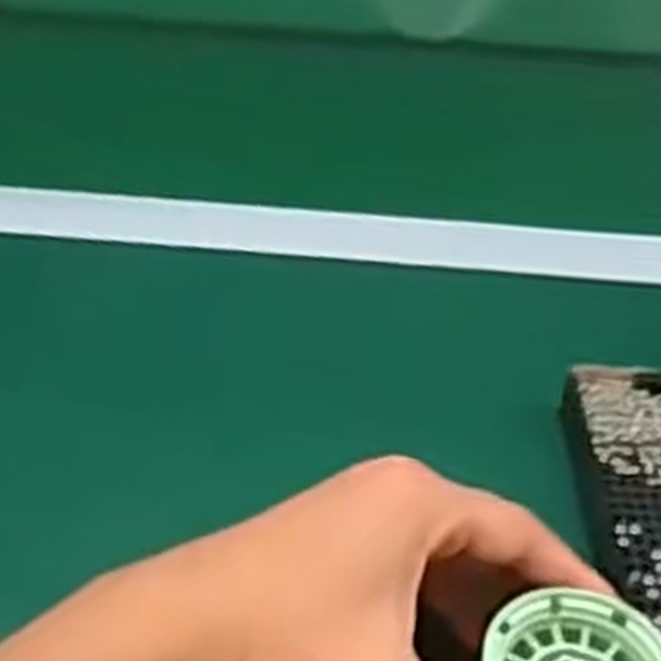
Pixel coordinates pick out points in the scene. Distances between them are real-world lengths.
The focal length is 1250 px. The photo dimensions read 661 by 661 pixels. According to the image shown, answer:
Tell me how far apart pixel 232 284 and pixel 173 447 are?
8.0 centimetres

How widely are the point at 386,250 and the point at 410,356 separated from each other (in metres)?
0.079

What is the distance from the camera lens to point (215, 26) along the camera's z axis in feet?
4.268

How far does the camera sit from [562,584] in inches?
16.83

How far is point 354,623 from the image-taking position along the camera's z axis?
0.386 meters

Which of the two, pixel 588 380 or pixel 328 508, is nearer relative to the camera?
pixel 328 508

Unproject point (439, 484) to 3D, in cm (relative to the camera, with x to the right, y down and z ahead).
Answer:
(3.5, 4.9, 41.0)

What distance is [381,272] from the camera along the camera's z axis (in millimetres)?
595

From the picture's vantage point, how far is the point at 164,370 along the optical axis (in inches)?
22.54

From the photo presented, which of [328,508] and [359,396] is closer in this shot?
[328,508]

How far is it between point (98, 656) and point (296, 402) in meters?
0.223

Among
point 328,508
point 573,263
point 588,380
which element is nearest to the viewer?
point 328,508

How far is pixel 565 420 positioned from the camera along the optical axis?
56.6cm

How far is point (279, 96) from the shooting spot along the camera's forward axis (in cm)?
135.5

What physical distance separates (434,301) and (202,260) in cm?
11.3

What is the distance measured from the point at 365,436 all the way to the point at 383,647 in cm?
20.9

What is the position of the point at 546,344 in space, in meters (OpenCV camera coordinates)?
(0.103, 0.007, 0.607)

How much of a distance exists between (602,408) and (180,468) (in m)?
0.187

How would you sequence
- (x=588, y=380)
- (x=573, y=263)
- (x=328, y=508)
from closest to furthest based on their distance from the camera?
(x=328, y=508), (x=588, y=380), (x=573, y=263)

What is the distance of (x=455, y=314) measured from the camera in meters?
0.600

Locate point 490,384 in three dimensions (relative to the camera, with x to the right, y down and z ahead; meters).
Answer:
(0.076, 0.026, 0.602)

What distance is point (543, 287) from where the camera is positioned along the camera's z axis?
614 millimetres
